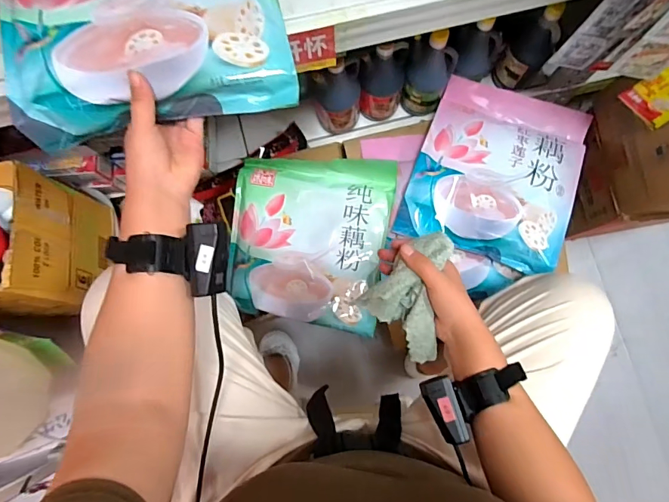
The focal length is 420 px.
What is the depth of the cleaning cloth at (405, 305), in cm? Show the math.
Opposite edges: (450, 240), (377, 321)
Physical span ≈ 13.1 cm
Span in pixels = sqrt((450 - 377)^2 + (321 - 240)^2) = 109 px
Distance from the camera = focal length * physical span / span in pixels = 420 * 13.1 / 109 = 50.5 cm
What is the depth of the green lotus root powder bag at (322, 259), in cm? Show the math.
Opposite edges: (350, 159), (350, 332)
Physical span ≈ 31.6 cm
Span in pixels = 332 - 159 = 173 px
Distance from the camera = focal length * physical span / span in pixels = 420 * 31.6 / 173 = 76.7 cm
